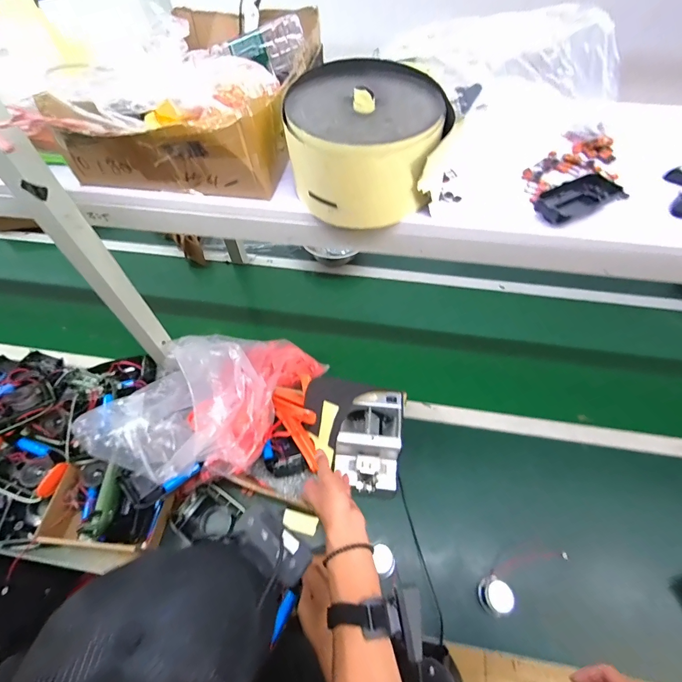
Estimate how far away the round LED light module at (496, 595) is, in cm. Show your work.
Edge pixels: (496, 576), (496, 616)
Physical size ≈ 7.1 cm
Size in pixels = 616 - 576 = 40 px
Focal length ≈ 350 px
Depth = focal length * physical size / size in pixels = 350 * 7.1 / 40 = 62.1 cm
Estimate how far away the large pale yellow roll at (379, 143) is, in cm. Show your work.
Edge pixels: (282, 119), (455, 119)
Physical size ≈ 22.4 cm
Size in pixels = 455 - 282 = 173 px
Depth = focal length * physical size / size in pixels = 350 * 22.4 / 173 = 45.3 cm
